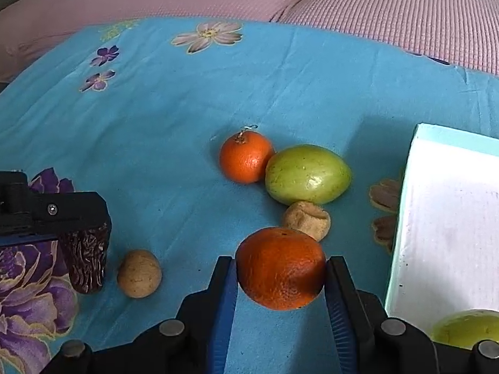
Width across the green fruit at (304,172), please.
3.3 cm.

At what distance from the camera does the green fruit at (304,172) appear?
18.2 cm.

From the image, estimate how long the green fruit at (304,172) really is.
5.1 cm.

